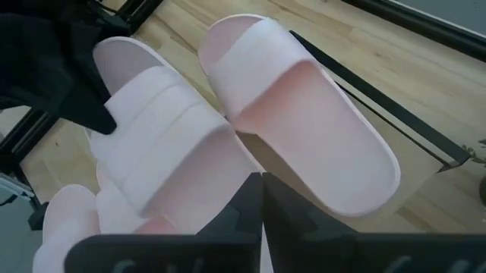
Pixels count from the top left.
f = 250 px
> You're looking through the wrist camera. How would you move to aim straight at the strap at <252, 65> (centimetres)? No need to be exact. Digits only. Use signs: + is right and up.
[+0, +4]
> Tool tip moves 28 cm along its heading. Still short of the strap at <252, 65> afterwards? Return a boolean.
False
